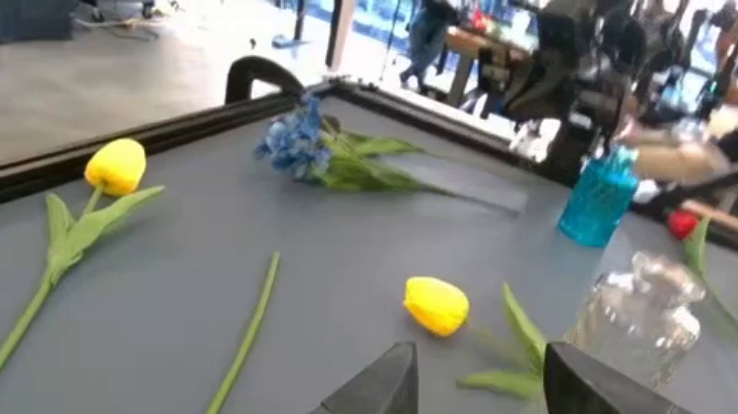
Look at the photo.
the thin green stem at (x=98, y=189) left or right of hand ... left
vertical aim offset for the pale green leaf at (x=520, y=385), gripper frame ... down 12.4 centimeters
the thin green stem at (x=98, y=189) camera distance ... 35.6 centimeters
the pale green leaf at (x=520, y=385) left or right of hand ... right
the pale green leaf at (x=520, y=385) distance to camera ... 33.3 centimeters
